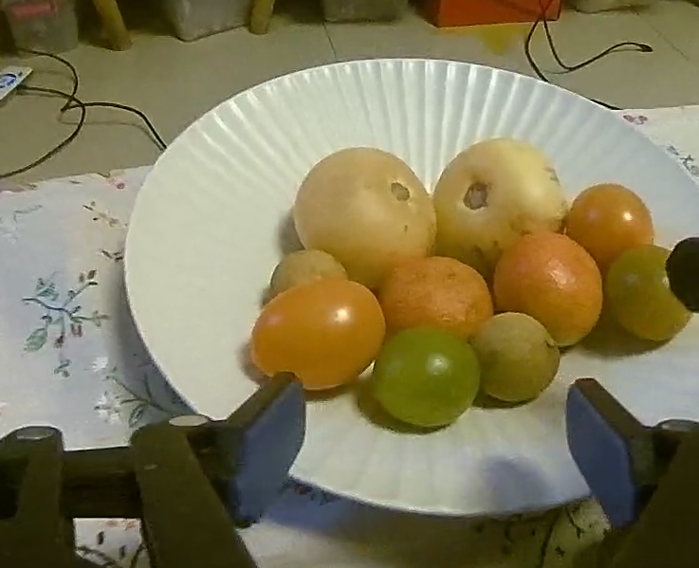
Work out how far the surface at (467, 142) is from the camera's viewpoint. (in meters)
Approximately 0.293 meters
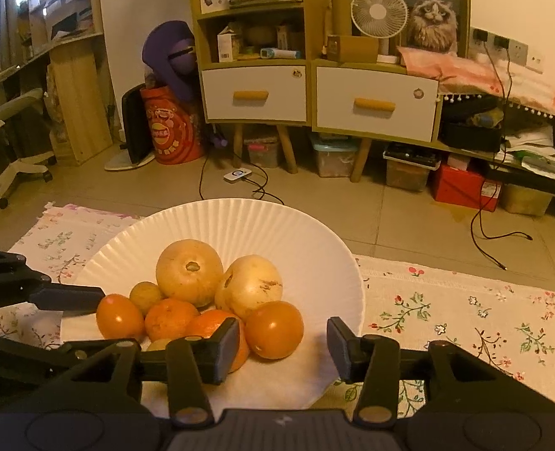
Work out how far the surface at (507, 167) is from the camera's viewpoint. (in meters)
Approximately 0.765 meters
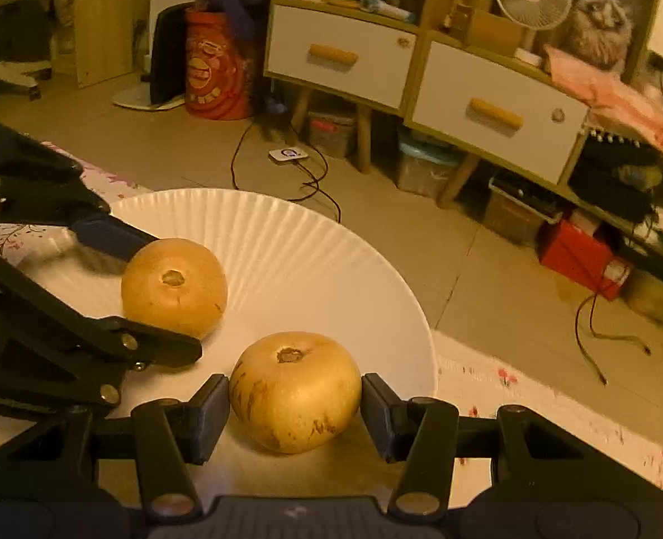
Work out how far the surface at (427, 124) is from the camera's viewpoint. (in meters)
Approximately 0.887 meters
